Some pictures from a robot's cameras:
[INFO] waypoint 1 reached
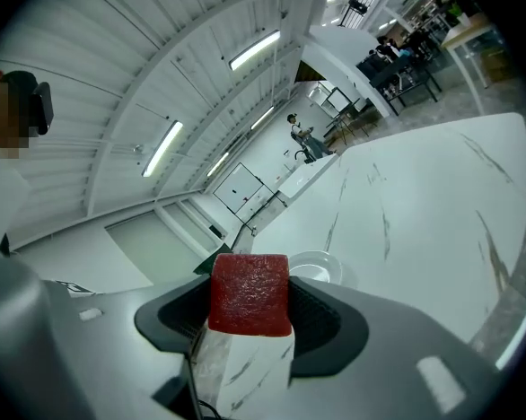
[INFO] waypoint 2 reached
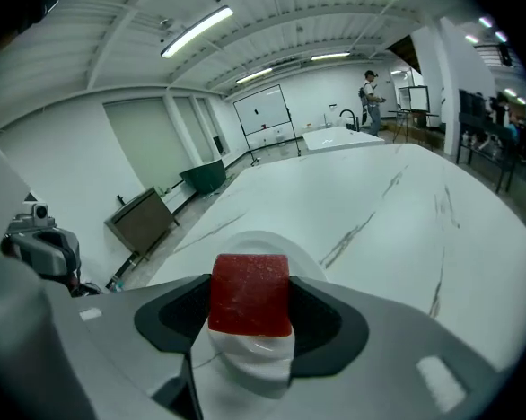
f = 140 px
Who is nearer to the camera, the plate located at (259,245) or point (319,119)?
plate located at (259,245)
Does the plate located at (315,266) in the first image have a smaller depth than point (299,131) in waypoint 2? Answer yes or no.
yes
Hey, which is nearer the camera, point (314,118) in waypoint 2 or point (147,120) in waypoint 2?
point (147,120) in waypoint 2
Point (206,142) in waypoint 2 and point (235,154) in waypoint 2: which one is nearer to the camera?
point (206,142) in waypoint 2
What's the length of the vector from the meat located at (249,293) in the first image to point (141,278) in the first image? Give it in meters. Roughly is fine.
3.0
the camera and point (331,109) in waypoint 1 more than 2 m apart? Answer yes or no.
yes
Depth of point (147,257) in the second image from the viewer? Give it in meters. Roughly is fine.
1.5
